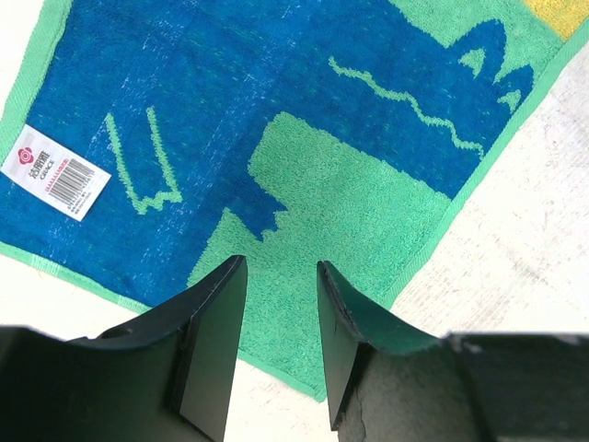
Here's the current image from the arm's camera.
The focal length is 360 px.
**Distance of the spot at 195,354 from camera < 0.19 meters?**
yes

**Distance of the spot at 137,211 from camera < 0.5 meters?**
yes

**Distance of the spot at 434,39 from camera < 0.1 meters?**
no

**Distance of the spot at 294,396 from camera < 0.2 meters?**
no

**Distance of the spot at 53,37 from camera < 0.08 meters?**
no

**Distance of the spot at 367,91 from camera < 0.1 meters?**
no

